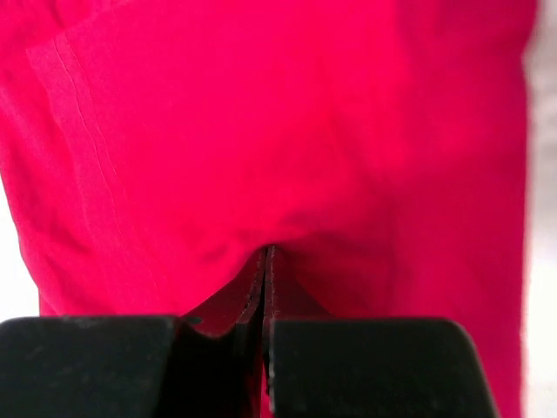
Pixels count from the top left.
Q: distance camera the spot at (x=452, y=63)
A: 4.9 inches.
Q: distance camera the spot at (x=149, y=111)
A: 5.9 inches.
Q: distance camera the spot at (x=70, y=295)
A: 6.9 inches.
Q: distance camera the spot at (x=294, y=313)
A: 3.1 inches.
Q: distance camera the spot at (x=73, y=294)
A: 6.9 inches.
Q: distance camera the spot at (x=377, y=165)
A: 5.2 inches.
